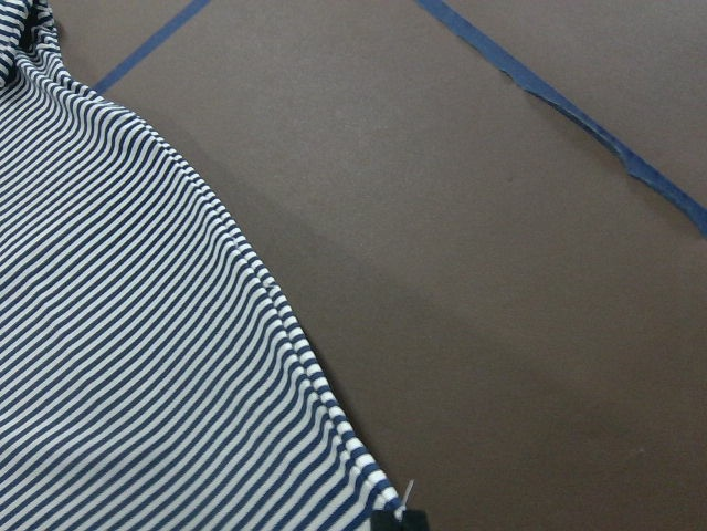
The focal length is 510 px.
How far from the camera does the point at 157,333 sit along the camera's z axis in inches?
10.07

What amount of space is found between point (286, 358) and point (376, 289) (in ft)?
0.178

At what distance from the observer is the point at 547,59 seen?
26.0 cm

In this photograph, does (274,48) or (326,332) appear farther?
(274,48)

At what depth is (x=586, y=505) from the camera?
20.3 centimetres

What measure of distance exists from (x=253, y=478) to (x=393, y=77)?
21.1cm

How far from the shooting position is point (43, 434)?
247mm

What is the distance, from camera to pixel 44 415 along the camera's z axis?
253mm

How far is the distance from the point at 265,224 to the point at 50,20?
0.720 feet

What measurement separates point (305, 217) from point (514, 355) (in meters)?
0.123

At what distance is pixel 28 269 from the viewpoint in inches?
11.15

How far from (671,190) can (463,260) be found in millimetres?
97

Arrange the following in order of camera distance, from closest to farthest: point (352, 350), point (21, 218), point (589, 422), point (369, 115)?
point (589, 422) < point (352, 350) < point (369, 115) < point (21, 218)

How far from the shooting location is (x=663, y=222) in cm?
22.6

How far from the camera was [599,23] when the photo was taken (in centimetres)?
25.9

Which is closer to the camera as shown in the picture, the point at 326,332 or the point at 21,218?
the point at 326,332

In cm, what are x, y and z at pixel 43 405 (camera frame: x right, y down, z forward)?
(-15.6, 7.1, 25.5)

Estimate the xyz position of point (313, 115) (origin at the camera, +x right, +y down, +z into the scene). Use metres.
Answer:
(-0.023, -0.082, 0.282)

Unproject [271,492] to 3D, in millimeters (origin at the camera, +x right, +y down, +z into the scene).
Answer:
(-35, 96, 213)

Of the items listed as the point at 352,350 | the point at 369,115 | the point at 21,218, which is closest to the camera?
the point at 352,350

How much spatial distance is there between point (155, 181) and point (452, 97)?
6.52 inches

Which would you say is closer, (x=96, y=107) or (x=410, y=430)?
(x=410, y=430)

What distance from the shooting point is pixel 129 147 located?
0.289 m
